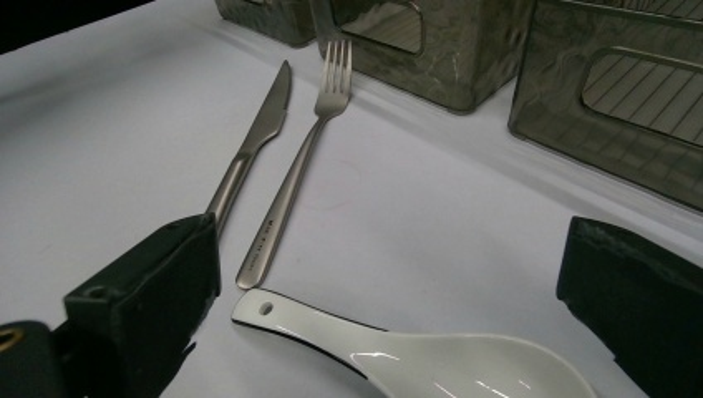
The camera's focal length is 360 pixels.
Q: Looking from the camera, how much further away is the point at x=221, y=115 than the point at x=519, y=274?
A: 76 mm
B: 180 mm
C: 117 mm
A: C
